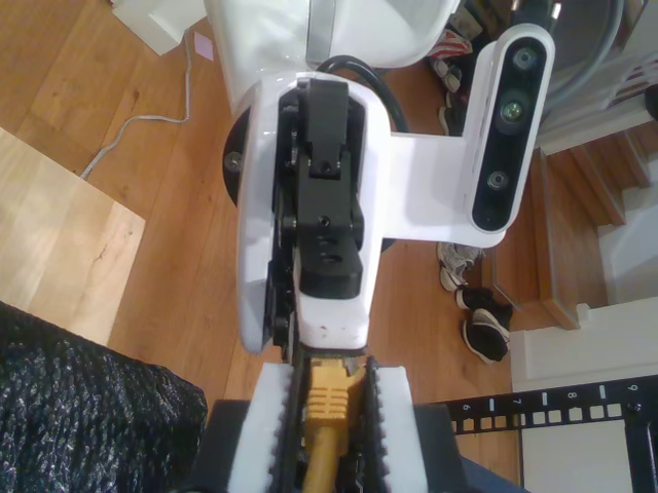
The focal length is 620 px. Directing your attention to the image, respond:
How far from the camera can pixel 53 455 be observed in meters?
0.483

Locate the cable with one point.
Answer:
(330,394)

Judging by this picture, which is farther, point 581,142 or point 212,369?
point 581,142

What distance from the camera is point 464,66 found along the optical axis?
3.531 m

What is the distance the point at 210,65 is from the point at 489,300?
5.570 feet

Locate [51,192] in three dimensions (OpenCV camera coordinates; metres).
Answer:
(-0.288, -0.052, 0.638)

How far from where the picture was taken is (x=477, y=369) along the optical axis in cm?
300.9

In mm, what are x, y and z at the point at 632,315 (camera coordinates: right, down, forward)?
(1389, 337, 2961)

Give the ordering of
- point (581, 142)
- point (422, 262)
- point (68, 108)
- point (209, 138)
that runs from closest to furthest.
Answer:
1. point (68, 108)
2. point (209, 138)
3. point (422, 262)
4. point (581, 142)

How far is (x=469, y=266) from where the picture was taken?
3.052 meters

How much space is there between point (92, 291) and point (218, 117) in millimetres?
1487

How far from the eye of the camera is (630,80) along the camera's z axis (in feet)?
11.341

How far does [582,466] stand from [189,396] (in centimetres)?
264.7

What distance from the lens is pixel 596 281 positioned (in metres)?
3.538

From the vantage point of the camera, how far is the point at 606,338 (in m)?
2.975

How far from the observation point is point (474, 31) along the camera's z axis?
354.0 centimetres

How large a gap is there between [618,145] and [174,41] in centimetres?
276.2

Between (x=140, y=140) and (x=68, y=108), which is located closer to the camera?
(x=68, y=108)
